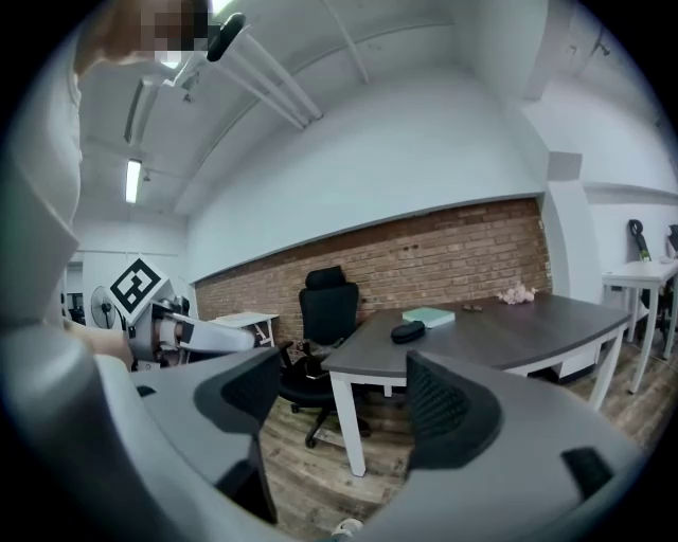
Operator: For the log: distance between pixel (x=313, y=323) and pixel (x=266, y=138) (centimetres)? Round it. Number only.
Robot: 244
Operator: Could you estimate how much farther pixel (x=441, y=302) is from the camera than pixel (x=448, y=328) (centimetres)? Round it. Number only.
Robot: 43
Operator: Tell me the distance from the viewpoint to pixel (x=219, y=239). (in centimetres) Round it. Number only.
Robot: 204
